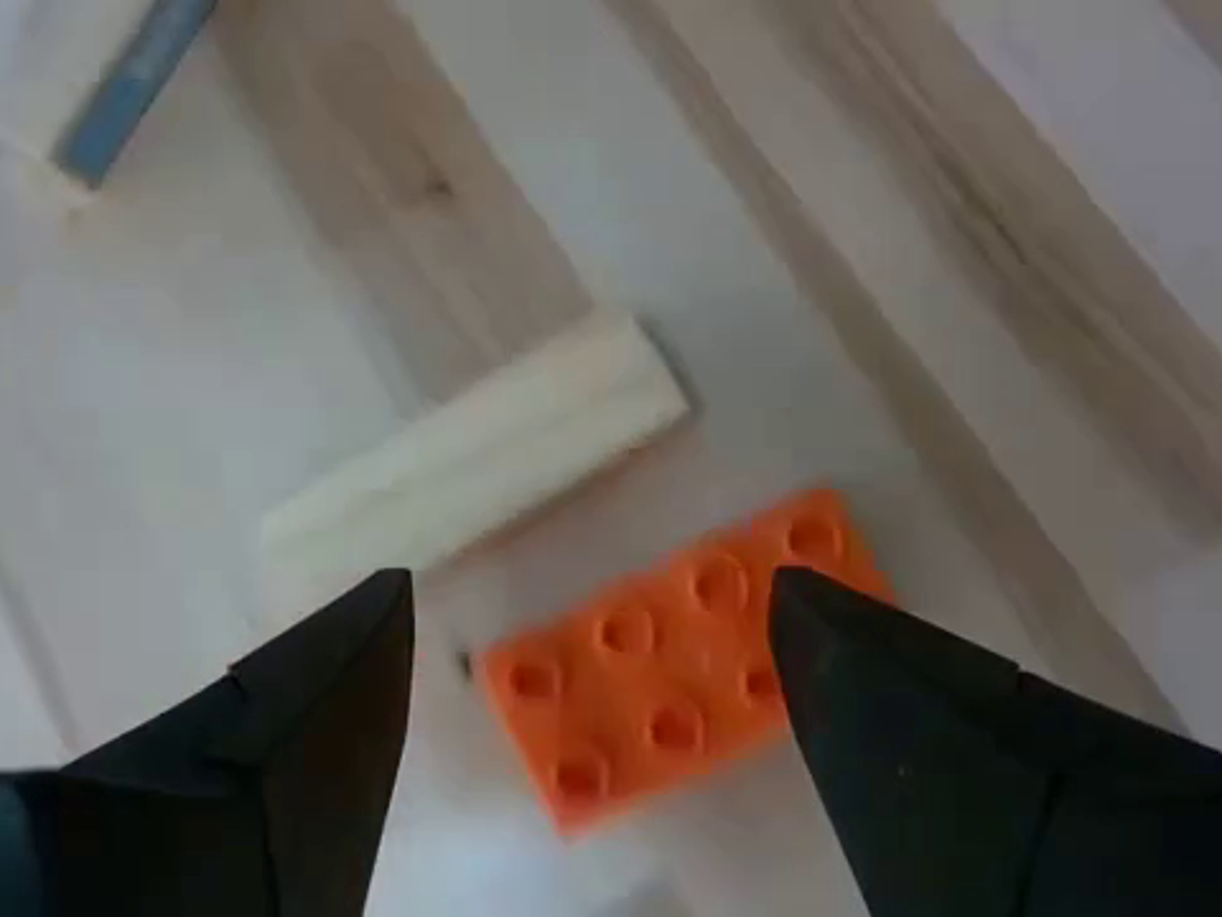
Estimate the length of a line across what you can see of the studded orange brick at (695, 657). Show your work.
Actual span ≈ 3.1 cm
Edges: (651, 571), (744, 752)
Span in pixels = √((744 - 651)² + (752 - 571)²) = 203 px
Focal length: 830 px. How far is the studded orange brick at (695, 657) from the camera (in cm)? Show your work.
Distance from the camera = focal length × actual span / span in pixels = 830 × 3.1 / 203 = 12.7 cm
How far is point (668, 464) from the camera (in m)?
0.156
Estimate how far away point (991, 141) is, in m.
0.158
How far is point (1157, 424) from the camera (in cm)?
14.7
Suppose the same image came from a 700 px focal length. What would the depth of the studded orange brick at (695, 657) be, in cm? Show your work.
Distance from the camera = focal length × actual span / span in pixels = 700 × 3.1 / 203 = 10.7 cm
